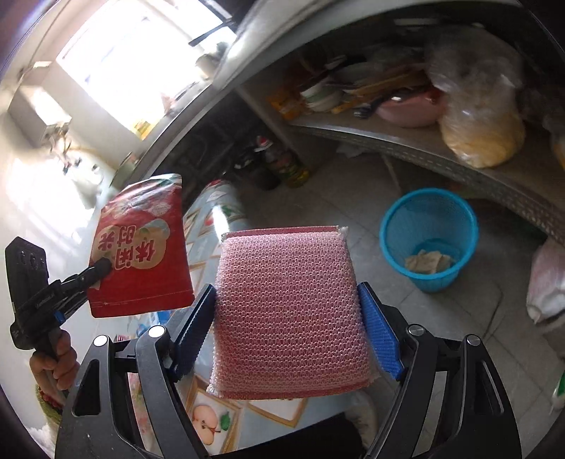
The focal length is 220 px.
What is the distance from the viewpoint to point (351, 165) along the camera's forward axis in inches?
41.33

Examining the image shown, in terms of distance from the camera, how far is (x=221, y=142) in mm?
1380

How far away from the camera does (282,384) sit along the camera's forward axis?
8.4 centimetres

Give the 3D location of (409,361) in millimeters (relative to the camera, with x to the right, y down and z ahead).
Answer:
(43, 46, 58)

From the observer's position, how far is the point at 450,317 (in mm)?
443

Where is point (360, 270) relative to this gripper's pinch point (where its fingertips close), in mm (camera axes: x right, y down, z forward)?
(248, 99, 593)

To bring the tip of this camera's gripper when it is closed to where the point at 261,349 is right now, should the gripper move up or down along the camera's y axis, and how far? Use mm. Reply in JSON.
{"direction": "down", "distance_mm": 20}

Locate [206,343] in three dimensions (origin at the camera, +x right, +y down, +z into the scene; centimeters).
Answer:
(-12.6, 16.9, 28.3)

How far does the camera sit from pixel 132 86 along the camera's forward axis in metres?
1.093

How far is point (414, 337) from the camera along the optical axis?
6.4 cm

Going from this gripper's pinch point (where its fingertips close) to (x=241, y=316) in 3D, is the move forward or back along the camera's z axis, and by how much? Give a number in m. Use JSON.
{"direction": "back", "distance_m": 0.027}

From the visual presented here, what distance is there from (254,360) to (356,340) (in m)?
0.051

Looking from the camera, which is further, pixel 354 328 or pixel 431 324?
pixel 431 324

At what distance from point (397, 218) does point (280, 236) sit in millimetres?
493

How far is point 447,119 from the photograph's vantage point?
27.9 centimetres

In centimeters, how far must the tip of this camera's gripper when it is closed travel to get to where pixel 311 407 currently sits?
13.7

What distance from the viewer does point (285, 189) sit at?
130.4 centimetres

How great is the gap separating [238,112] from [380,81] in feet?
3.782

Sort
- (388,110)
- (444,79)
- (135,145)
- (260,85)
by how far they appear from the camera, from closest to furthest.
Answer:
(444,79) → (388,110) → (260,85) → (135,145)

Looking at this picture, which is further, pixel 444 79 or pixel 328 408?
pixel 444 79

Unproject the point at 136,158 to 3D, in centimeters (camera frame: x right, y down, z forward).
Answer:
(-110.6, -53.6, 121.7)

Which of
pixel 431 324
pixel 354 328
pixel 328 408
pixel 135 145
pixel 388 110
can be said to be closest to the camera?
pixel 354 328

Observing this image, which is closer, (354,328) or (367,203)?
(354,328)

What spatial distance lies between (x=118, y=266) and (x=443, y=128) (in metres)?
0.573

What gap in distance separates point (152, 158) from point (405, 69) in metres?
1.267

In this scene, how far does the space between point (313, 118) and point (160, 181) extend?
2.340 feet

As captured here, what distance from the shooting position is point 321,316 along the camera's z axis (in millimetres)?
101
